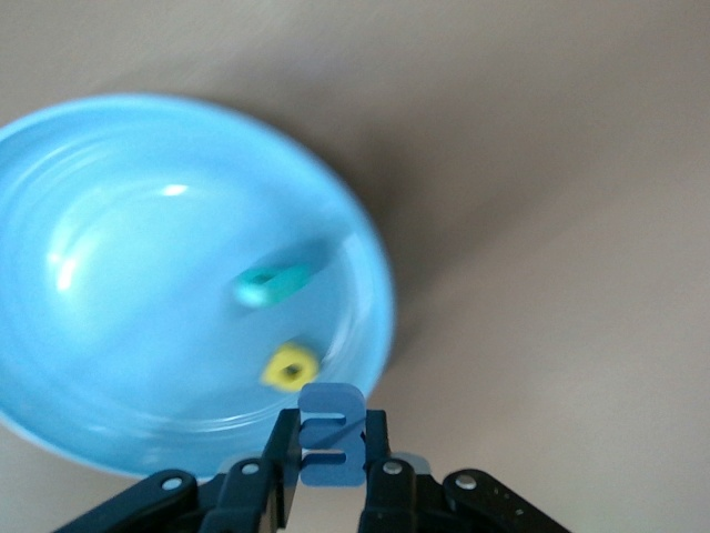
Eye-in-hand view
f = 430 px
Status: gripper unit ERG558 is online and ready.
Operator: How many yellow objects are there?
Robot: One
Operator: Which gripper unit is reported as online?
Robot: ERG558
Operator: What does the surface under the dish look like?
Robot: A plain, smooth beige-grey surface
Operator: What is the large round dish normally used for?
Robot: Holding or serving food
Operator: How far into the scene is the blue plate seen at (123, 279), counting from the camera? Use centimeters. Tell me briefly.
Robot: About 19.6 cm from the camera.
